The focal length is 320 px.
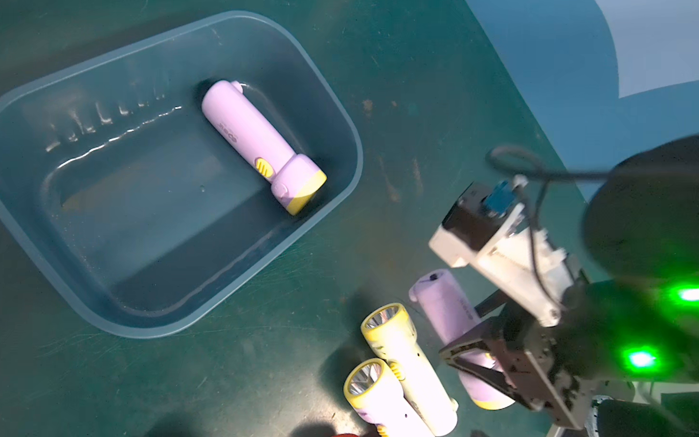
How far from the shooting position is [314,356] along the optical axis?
0.924 feet

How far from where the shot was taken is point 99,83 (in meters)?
0.201

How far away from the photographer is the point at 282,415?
0.829ft

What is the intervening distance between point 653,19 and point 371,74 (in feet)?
1.196

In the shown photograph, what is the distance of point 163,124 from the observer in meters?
0.263

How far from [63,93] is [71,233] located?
91mm

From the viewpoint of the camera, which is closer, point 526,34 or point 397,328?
point 397,328

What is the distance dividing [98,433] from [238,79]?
0.293 meters

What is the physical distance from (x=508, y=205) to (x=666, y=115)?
455mm

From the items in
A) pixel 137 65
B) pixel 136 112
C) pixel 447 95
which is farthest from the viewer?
pixel 447 95

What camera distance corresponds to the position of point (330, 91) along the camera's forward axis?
0.281 metres

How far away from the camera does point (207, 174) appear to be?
0.271 m

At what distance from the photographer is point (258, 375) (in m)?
0.252

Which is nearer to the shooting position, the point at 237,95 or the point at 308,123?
the point at 237,95

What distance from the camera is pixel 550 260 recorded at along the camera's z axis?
225mm

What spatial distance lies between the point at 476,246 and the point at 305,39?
28.5cm

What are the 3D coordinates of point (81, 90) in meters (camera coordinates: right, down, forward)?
(-0.175, -0.078, 0.194)

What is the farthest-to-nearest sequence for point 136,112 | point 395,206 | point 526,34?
point 526,34 → point 395,206 → point 136,112

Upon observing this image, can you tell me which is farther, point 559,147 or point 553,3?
point 559,147

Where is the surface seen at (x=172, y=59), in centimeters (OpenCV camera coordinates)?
(-13.4, -11.1, 23.5)

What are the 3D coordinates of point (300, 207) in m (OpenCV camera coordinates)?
(-0.046, -0.008, 0.285)

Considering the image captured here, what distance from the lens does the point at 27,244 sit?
0.477ft
